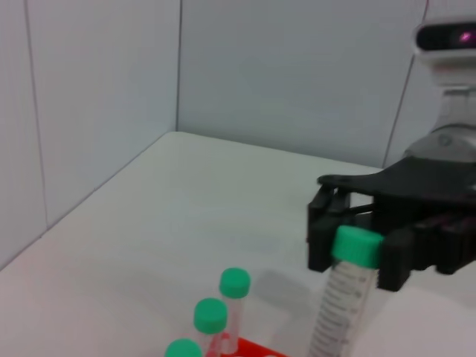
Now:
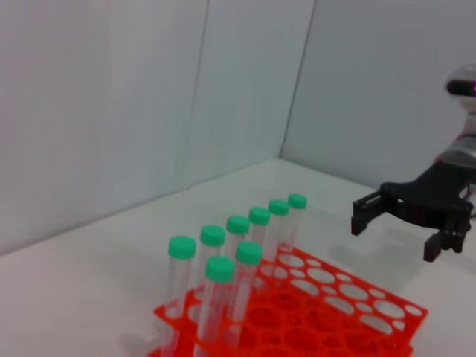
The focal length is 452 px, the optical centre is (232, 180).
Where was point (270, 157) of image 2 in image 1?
[165, 131]
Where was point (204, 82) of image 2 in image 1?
[46, 71]
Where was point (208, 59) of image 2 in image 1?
[45, 34]
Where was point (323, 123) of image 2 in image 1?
[223, 79]
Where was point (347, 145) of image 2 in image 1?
[256, 104]
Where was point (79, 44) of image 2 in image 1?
out of view
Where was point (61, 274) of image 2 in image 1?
out of view
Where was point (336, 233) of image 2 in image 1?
[272, 243]
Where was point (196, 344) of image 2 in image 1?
out of view
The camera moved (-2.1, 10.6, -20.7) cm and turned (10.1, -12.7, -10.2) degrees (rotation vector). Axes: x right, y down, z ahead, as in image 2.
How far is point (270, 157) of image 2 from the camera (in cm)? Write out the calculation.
Match in image 1: (165, 131)
Lens distortion: small
With the camera's turn undone = (165, 131) rotated by (-10.1, 12.7, 10.2) degrees = (268, 209)
Parallax in y = 209 − 157 = 52 px
Pixels from centre = 209 − 180 = 29 px
Depth = (focal length × move down − pixels from centre × move ahead) / parallax = (452 × 10.6 − 29 × (-20.7)) / 52 = (4791.2 − (-600.3)) / 52 = 5391.5 / 52 = 103.7 cm
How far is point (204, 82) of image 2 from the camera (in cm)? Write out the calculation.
Match in image 1: (46, 71)
Lens distortion: small
With the camera's turn undone = (46, 71) rotated by (-10.1, 12.7, 10.2) degrees = (172, 137)
Parallax in y = 137 − 82 = 55 px
Pixels from centre = 137 − 180 = -43 px
Depth = (focal length × move down − pixels from centre × move ahead) / parallax = (452 × 10.6 − (-43) × (-20.7)) / 55 = (4791.2 − 890.1) / 55 = 3901.1 / 55 = 70.9 cm
